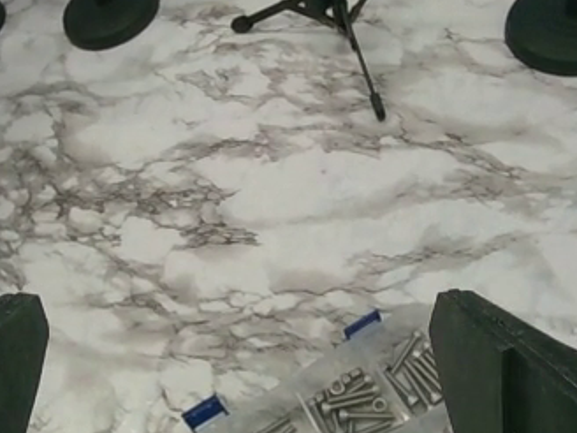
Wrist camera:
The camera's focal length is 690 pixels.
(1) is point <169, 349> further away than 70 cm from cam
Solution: No
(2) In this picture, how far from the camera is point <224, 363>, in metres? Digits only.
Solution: 0.50
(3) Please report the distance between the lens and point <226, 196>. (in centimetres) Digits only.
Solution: 58
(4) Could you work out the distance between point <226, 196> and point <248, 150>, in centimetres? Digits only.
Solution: 5
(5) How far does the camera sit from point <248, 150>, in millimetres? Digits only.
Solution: 603
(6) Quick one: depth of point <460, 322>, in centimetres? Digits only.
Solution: 13
